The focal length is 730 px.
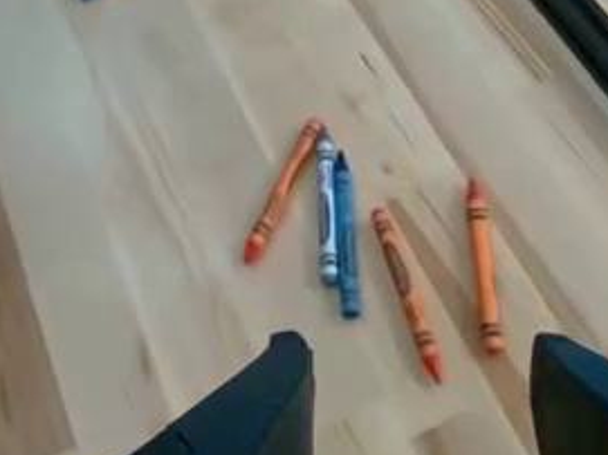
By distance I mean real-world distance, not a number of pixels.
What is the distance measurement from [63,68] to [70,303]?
14.9 cm

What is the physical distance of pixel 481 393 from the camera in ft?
1.059

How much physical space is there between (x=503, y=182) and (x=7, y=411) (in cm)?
26.4

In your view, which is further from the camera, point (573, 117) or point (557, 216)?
point (573, 117)

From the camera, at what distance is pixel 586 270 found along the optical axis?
34.4 cm

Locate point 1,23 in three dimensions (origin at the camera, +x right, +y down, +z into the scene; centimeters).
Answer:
(-18.1, -12.3, 45.6)

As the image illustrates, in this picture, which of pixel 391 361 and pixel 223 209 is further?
pixel 223 209

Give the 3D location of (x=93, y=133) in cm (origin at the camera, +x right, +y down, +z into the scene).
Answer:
(-11.5, -5.2, 41.1)

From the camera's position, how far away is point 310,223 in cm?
37.2

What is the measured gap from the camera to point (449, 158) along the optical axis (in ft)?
1.251

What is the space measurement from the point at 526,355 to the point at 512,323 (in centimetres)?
1.6

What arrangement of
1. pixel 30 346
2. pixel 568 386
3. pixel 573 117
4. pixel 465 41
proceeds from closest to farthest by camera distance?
pixel 568 386, pixel 30 346, pixel 573 117, pixel 465 41

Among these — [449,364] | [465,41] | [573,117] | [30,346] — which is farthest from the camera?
[465,41]

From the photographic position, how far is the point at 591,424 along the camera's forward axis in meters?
0.080

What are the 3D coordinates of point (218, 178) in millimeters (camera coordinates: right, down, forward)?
(-44, -26, 390)

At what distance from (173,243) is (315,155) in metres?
0.087

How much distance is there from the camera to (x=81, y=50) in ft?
1.443

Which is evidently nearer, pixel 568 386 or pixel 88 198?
pixel 568 386

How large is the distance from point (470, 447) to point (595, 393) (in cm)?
24.8

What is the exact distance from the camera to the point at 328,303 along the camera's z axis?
13.82 inches

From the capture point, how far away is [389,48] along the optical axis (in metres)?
0.419

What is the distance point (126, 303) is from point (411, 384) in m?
0.143

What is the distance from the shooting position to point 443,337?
337 millimetres
